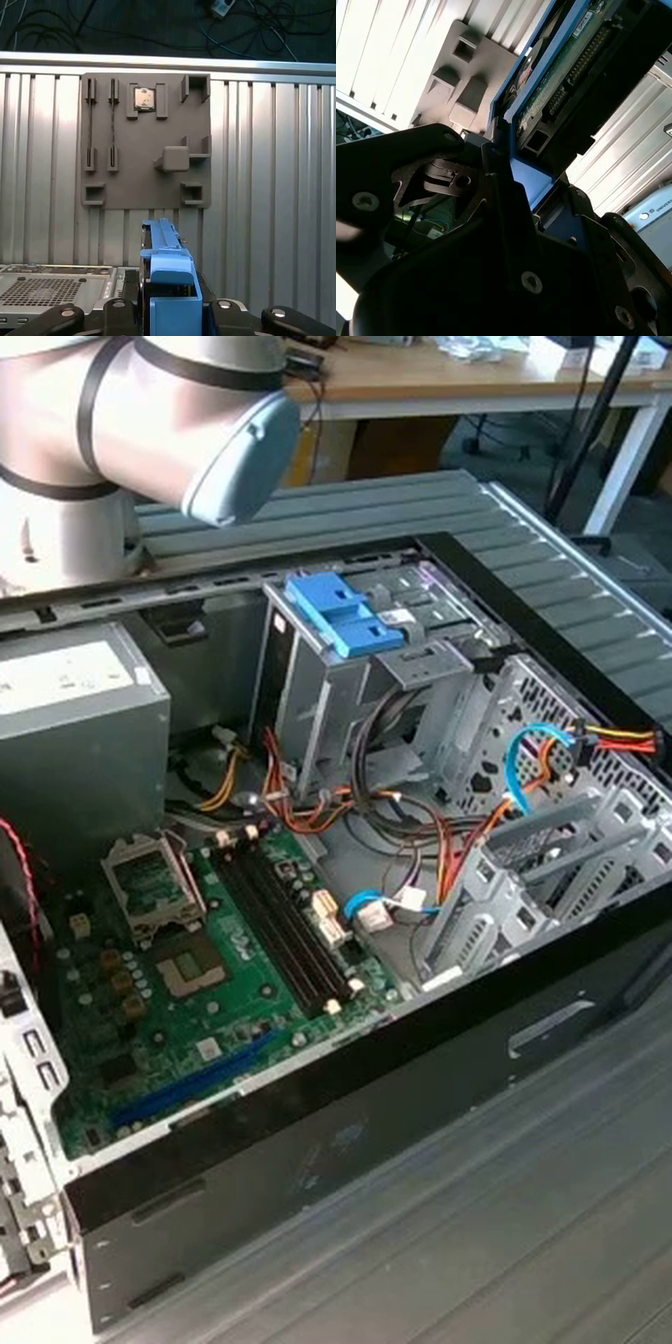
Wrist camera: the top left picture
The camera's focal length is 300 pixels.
Input: Distance of the spot at pixel [88, 16] from the lens?
[A] 5925 mm [B] 1295 mm [C] 2770 mm [D] 12674 mm
Output: [B]
Input: How far is the grey slotted fixture plate seen at [146, 142] from where the picture was taken?
[A] 796 mm [B] 1338 mm [C] 474 mm [D] 282 mm
Output: [C]
Input: Which is the far one, the spot at pixel [55, 154] or the disk seen at [165, 274]?
[A] the disk seen at [165, 274] [B] the spot at pixel [55, 154]
Output: [B]
Input: what is distance of the spot at pixel [187, 85] to the camera
[A] 219 mm [B] 447 mm
Output: [B]
Input: What's the depth of the spot at pixel [157, 286] in this frame?
[A] 246 mm [B] 509 mm [C] 119 mm
Output: [C]
